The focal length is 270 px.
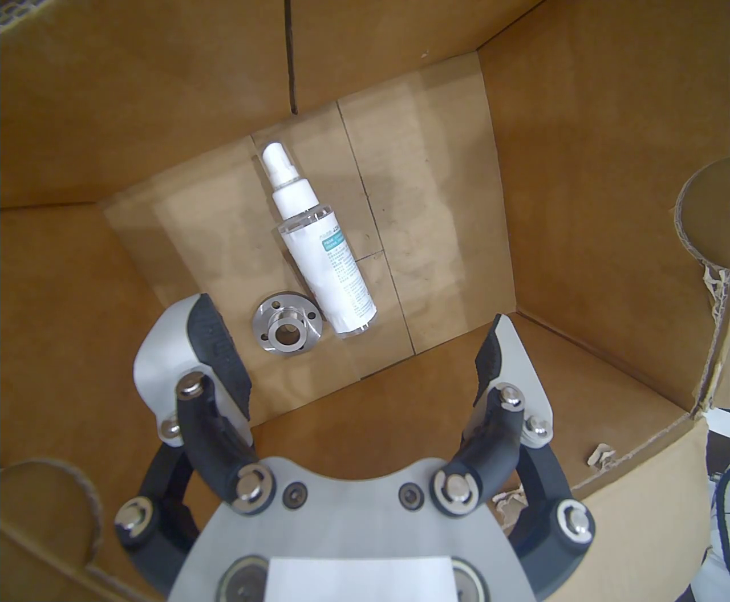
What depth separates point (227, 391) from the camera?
0.293 feet

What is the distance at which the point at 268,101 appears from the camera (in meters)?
0.141

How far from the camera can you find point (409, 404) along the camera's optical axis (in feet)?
0.714

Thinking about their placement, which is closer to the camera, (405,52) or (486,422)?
(486,422)

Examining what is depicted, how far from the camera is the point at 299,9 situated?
0.081m

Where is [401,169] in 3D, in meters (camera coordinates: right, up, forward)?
(0.036, 0.102, 0.207)

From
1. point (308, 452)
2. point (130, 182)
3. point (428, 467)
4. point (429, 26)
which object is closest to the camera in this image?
point (428, 467)

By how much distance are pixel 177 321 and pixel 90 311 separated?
0.309 feet

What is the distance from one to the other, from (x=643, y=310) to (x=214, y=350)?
0.229m

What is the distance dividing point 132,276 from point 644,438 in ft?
1.102

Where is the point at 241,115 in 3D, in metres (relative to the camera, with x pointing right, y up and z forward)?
(-0.062, 0.103, 0.145)

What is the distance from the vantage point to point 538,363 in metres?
0.208

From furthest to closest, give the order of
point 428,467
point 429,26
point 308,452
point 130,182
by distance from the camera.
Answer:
point 308,452 → point 130,182 → point 429,26 → point 428,467

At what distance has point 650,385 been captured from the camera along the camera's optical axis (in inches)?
6.30

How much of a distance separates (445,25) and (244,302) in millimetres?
212

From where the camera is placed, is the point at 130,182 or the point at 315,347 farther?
the point at 315,347

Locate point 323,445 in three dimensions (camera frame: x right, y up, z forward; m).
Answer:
(-0.025, -0.112, 0.211)

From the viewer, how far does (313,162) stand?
193 mm

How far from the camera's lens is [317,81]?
0.141 meters

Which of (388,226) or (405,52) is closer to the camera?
(405,52)

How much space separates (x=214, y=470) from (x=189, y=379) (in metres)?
0.030

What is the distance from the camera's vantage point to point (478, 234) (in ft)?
0.774

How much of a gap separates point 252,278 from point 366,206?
0.104 meters
